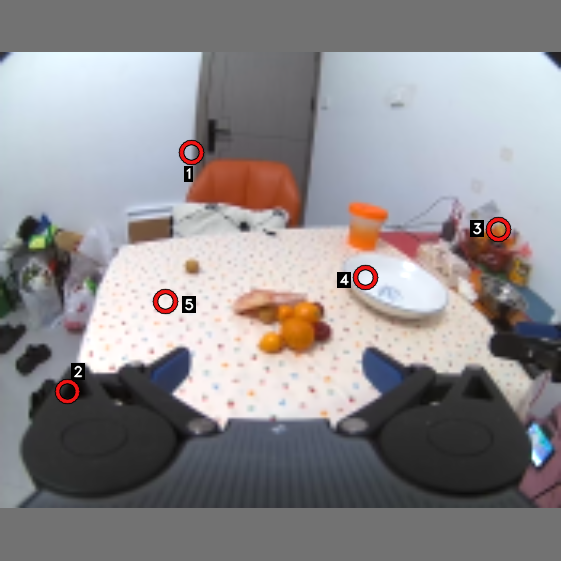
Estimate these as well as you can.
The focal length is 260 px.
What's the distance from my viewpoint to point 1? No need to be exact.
Point 1 sits about 60 in away.
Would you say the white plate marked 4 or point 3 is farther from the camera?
My answer is point 3.
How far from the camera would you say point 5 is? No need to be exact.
Point 5 sits about 15 in away.
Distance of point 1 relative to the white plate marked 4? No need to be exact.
Best guess: 61 in.
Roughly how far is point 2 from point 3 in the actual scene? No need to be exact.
Somewhere around 42 in.
